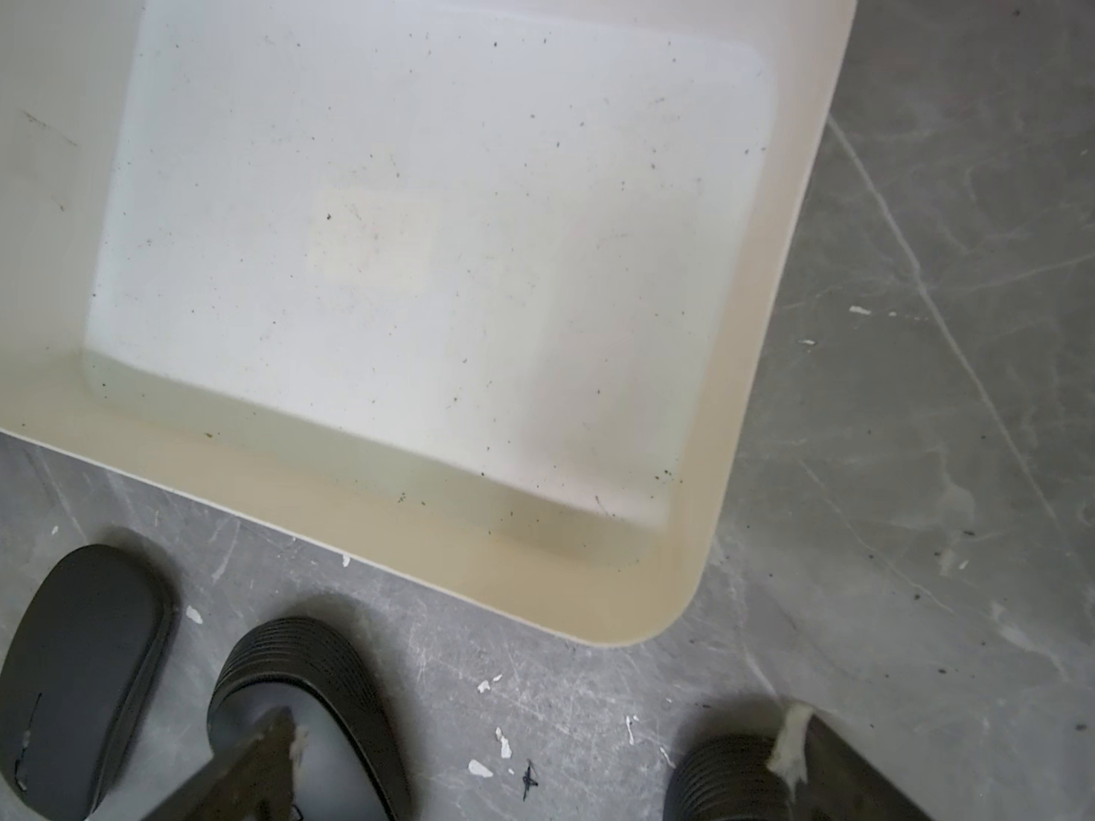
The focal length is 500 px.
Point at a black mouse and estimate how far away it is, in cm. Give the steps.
Location: (80, 664)
Edge pixels: (27, 804), (123, 553)
Size in the image = √((123 - 27)² + (804 - 553)²) = 269 px
Real size ≈ 10.5 cm
Depth = focal length · real size / size in the image = 500 · 10.5 / 269 = 19.5 cm
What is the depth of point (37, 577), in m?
0.232
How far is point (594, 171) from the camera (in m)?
0.174
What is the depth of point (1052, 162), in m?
0.149
